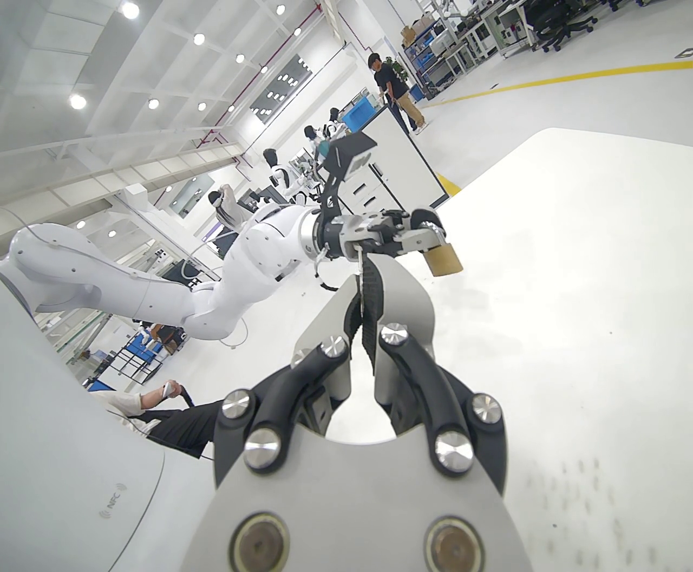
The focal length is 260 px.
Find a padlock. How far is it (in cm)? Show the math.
Position in the image: (443, 260)
Opposite edges: (437, 247), (449, 274)
Size in pixels = √((449 − 437)² + (274 − 247)²) = 30 px
True size ≈ 3.5 cm
Distance = focal length × true size / size in pixels = 260 × 3.5 / 30 = 30.3 cm
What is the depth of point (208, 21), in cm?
359.6
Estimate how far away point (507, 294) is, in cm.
31.6
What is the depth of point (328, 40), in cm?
542.8
